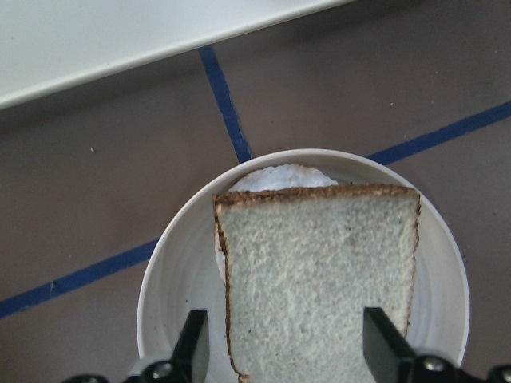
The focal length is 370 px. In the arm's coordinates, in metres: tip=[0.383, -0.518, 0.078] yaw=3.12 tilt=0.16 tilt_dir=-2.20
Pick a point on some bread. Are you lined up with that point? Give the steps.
Bread: at (319, 272)
Going straight down, the gripper lands at: (274, 303)
Offset right in the picture ≈ 0.025 m
Offset up in the picture ≈ 0.016 m
Picture right, in the arm's axes = (cos(yaw), sin(yaw)) = (cos(3.12), sin(3.12)) = (-1.000, 0.022)
Picture up, in the arm's axes = (-sin(yaw), cos(yaw)) = (-0.022, -1.000)
Move = offset right * picture right + offset up * picture up = 0.025 * (-1.000, 0.022) + 0.016 * (-0.022, -1.000) = (-0.025, -0.015) m
Goal = tip + move = (0.383, -0.518) + (-0.025, -0.015) = (0.358, -0.533) m
Length of the move = sqrt((-0.025)^2 + (-0.015)^2) = 0.029 m
Lined up (within 0.02 m)? 0.029 >= 0.02, so no
